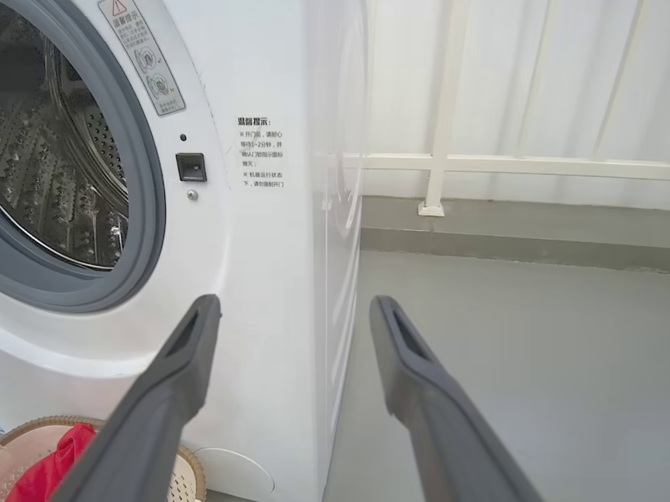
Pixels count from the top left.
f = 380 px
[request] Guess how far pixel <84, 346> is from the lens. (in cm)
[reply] 39.2 cm from the camera.
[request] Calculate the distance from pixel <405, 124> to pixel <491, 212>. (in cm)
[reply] The distance is about 34.5 cm.
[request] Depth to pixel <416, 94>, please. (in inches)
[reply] Estimated at 38.6 in.
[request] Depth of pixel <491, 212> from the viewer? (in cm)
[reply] It's 111.6 cm away.
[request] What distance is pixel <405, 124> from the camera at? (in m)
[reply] Around 1.021 m.
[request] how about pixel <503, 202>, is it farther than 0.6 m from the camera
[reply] Yep.
